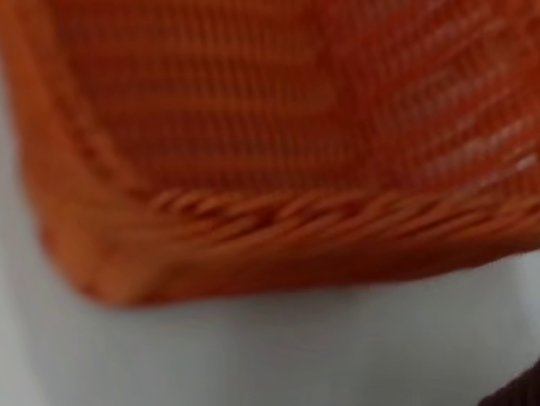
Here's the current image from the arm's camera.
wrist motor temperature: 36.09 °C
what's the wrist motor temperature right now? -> 36.09 °C
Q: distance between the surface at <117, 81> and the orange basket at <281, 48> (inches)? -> approx. 3.1 in
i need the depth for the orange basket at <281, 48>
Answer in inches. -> approx. 15.7 in
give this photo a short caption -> blurry close-up of a woven basket's corner
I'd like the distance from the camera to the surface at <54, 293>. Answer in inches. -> approx. 12.1 in
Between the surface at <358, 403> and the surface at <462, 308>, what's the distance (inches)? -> approx. 2.7 in
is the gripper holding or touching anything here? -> nothing that can be seen
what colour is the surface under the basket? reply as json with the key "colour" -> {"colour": "grey"}
